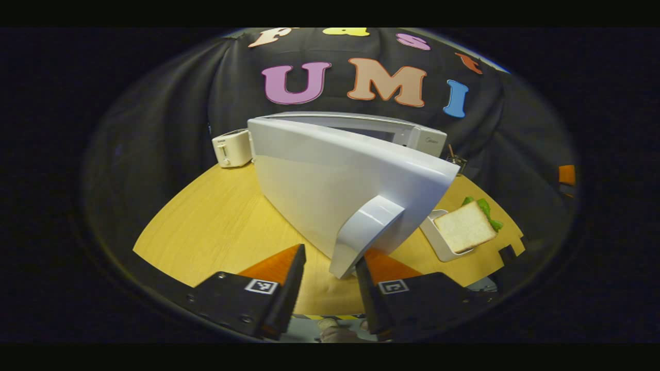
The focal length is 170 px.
**Question:** Which is closest to the camera between the point at <194, 134> and the point at <250, 258>?
[a] the point at <250, 258>
[b] the point at <194, 134>
**Answer:** a

**Question:** Which is closest to the camera between the point at <271, 273> and the point at <263, 84>?
[a] the point at <271, 273>
[b] the point at <263, 84>
**Answer:** a

**Question:** Which is closest to the camera between the point at <298, 307> and the point at <243, 163>?
[a] the point at <243, 163>
[b] the point at <298, 307>
**Answer:** b

**Question:** How far off is the point at <209, 122> from whoever took this picture?
[a] 60.6 cm
[b] 28.4 cm
**Answer:** a

**Question:** How distant is the point at <194, 134> from the point at <250, 258>?
[a] 72.0 cm
[b] 47.9 cm
[c] 31.8 cm
[d] 108.2 cm
**Answer:** a

**Question:** So how far is the point at <209, 122> from the point at <271, 273>?
[a] 189.0 cm
[b] 402.6 cm
[c] 88.7 cm
**Answer:** c

